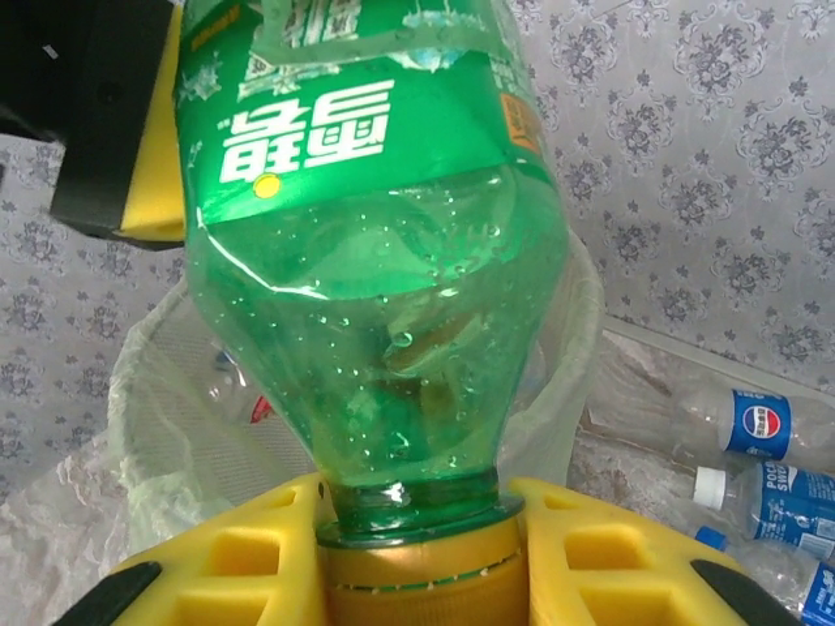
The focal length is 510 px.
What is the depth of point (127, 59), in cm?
12.1
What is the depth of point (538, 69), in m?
0.507
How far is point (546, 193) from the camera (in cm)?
6.8
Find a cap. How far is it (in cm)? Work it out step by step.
Pixel: (709, 494)
Edge pixels: (707, 506), (713, 469)
Size in pixels = √((713 - 707)² + (506 - 469)²) = 37 px
Real size ≈ 3.0 cm
Depth = focal length · real size / size in pixels = 510 · 3.0 / 37 = 41.4 cm
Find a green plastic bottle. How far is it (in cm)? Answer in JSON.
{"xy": [379, 235], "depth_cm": 6.1}
